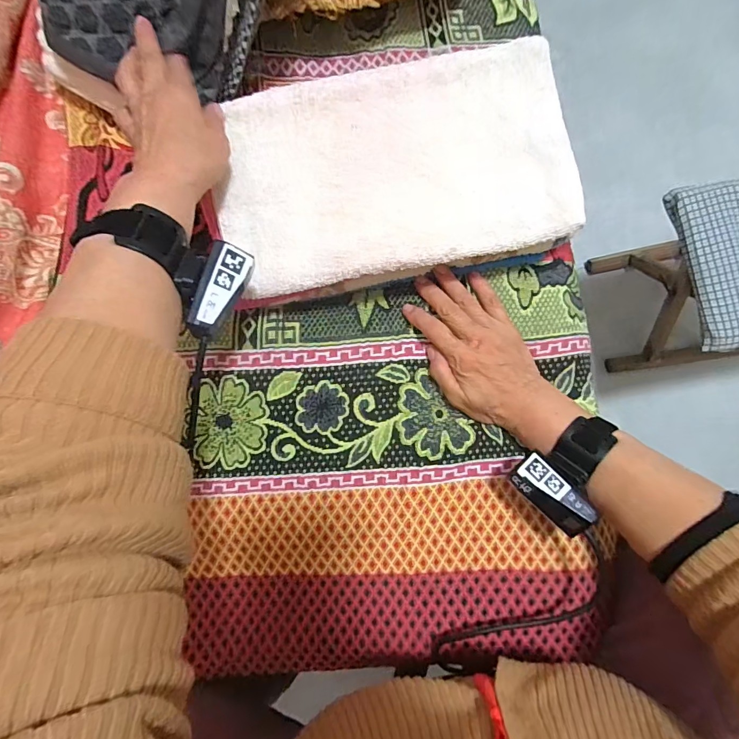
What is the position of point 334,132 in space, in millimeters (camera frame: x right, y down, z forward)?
(-30, -209, 354)

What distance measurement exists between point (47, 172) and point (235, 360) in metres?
0.27

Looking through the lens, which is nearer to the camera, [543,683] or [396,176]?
[543,683]

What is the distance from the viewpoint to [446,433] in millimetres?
381

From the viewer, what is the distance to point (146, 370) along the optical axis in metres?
0.22

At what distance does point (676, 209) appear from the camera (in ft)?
1.77

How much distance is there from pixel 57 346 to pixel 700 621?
1.376 ft

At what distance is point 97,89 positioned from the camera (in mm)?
397

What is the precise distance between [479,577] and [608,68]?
1.13 metres

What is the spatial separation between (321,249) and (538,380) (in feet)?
0.77

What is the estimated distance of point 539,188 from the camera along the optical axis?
1.100ft

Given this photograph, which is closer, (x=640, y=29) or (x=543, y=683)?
(x=543, y=683)

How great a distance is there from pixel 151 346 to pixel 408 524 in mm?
267

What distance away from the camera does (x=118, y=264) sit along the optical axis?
247mm

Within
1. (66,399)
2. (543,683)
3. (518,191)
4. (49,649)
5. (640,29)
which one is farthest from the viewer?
(640,29)

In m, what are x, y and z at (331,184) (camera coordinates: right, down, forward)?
(-0.032, -0.162, 0.352)

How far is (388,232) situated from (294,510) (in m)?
0.27

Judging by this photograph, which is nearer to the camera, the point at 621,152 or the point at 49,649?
the point at 49,649

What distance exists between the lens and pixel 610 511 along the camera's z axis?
31.6 centimetres

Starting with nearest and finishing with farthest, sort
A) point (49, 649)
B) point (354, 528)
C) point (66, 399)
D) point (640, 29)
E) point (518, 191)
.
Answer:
point (49, 649), point (66, 399), point (518, 191), point (354, 528), point (640, 29)

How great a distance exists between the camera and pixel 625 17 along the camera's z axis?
35.79 inches

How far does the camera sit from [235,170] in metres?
0.36

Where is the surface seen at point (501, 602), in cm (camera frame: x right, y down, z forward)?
(12.0, 21.2, 36.2)
